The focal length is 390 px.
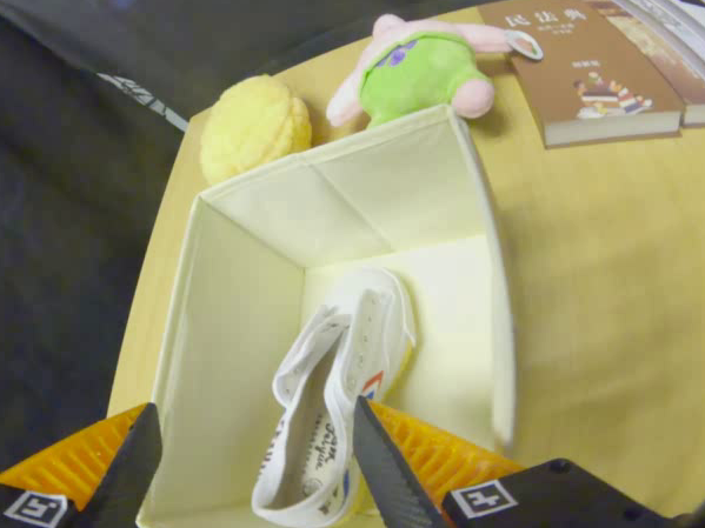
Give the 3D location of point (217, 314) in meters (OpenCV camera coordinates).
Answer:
(-0.091, 0.040, 0.249)

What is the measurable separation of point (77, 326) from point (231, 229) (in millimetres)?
551

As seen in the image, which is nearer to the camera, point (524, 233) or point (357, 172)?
point (357, 172)

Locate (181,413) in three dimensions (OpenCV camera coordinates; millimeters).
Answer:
(-100, 108, 205)

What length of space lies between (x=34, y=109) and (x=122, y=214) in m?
0.33

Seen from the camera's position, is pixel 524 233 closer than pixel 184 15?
Yes

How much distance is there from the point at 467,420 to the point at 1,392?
699 millimetres

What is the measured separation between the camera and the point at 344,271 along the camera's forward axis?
35.5 cm

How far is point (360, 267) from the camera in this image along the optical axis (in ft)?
1.11

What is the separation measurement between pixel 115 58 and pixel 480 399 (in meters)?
0.89

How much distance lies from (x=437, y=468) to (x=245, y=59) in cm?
80.1

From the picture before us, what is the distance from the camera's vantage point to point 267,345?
297 mm

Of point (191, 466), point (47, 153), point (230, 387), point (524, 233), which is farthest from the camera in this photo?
point (47, 153)

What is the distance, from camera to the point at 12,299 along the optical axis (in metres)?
0.47

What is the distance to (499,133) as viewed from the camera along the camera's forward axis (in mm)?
347

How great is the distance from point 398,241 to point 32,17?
0.85 meters

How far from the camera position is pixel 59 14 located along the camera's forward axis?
1.407 feet

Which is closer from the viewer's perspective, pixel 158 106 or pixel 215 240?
pixel 215 240

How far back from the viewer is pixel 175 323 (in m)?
0.22

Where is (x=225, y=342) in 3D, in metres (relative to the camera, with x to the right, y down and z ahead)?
(-0.086, 0.064, 0.252)

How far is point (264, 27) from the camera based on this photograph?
580 mm

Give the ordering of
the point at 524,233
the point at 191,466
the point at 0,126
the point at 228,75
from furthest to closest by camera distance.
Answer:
the point at 228,75, the point at 0,126, the point at 524,233, the point at 191,466

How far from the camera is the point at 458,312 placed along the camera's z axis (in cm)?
30.6
